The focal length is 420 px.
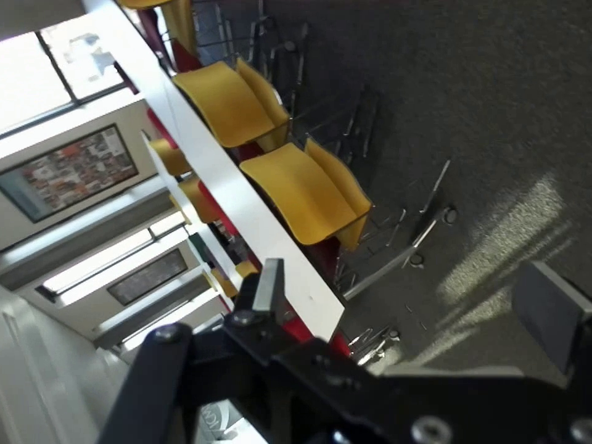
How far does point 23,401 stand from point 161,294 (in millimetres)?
2623

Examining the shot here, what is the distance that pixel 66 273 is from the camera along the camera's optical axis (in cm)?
517.3

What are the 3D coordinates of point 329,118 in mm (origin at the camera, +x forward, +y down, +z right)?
(1882, -465, 152)

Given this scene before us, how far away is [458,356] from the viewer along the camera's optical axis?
6.248 feet

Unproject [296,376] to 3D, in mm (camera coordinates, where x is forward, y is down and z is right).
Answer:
(88, 32, 0)

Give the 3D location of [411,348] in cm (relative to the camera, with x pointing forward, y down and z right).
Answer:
(228.9, 69.5, 63.2)

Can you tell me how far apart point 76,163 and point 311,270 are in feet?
12.816

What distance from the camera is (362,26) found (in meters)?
1.425

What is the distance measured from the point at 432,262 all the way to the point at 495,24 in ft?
3.179

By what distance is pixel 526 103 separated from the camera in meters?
1.035

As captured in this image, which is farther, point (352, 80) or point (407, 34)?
point (352, 80)

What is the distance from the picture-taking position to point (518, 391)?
3.24 inches

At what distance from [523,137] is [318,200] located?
2.062ft

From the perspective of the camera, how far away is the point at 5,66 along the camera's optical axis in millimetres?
3490

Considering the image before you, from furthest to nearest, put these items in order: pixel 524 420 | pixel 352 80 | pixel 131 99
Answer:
pixel 131 99 > pixel 352 80 > pixel 524 420

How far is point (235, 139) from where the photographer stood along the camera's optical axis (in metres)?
1.487

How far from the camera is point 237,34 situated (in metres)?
2.354

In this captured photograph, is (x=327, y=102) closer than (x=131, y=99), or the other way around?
(x=327, y=102)

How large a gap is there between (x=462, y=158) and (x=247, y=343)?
133.8cm

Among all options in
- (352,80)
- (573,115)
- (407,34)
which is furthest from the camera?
(352,80)

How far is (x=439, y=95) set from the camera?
1.273 meters

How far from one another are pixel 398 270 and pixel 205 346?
196.4 centimetres

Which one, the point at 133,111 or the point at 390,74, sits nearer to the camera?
the point at 390,74
